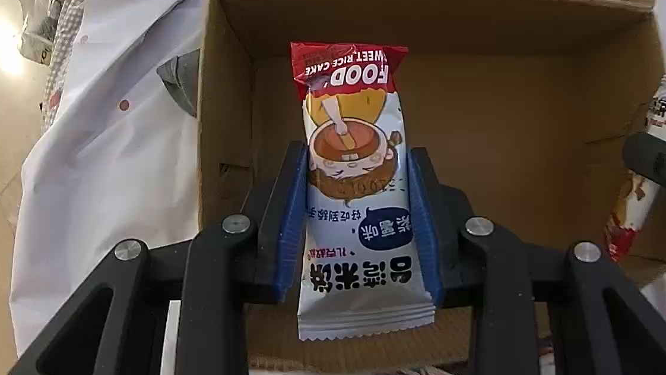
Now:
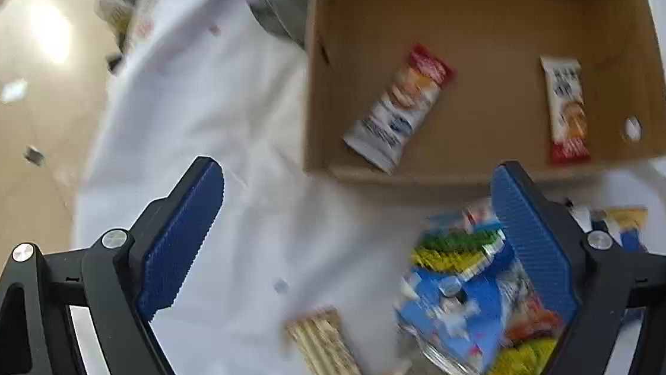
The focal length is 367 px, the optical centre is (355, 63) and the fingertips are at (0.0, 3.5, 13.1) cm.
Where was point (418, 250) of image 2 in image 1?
out of view
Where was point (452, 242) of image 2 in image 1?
out of view
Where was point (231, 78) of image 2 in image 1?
[144, 171]
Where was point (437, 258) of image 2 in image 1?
out of view
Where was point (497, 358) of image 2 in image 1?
out of view
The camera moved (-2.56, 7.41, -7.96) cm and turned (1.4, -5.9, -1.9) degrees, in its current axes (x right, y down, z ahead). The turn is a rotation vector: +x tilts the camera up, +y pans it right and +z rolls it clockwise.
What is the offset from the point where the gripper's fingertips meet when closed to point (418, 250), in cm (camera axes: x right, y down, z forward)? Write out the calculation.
In image 1: out of view, so can't triangulate
Estimated depth ≈ 21.2 cm
Right of the camera ≈ 4.0 cm
Down from the camera ≈ 12.0 cm
Offset = (right, down, depth) - fingertips = (4.0, 12.0, 21.2) - (0.0, 3.5, 13.1) = (4.0, 8.5, 8.1) cm
If I closed now, would that point be between the fingertips? no
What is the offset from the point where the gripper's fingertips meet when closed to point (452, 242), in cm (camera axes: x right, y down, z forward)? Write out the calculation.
In image 1: out of view, so can't triangulate
Estimated depth ≈ 19.6 cm
Right of the camera ≈ 5.8 cm
Down from the camera ≈ 10.7 cm
Offset = (right, down, depth) - fingertips = (5.8, 10.7, 19.6) - (0.0, 3.5, 13.1) = (5.8, 7.2, 6.5) cm
If I closed now, would that point be between the fingertips? no
